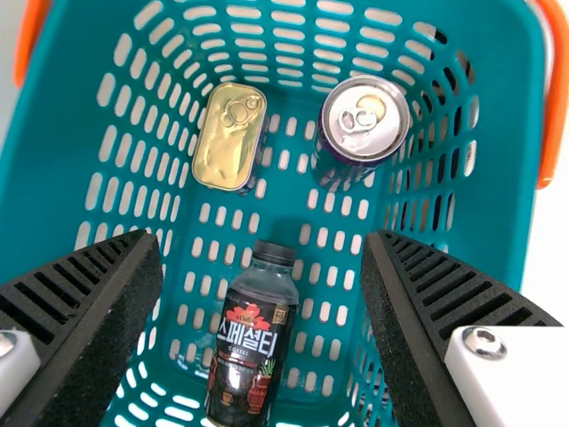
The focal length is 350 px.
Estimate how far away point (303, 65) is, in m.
0.31
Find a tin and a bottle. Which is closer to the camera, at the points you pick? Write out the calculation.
Tin: pixel (226, 162), depth ≈ 32.3 cm
Bottle: pixel (261, 300), depth ≈ 29.4 cm
Depths: 29.4 < 32.3
Closer to the camera: bottle
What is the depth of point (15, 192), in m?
0.17
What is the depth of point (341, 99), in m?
0.22
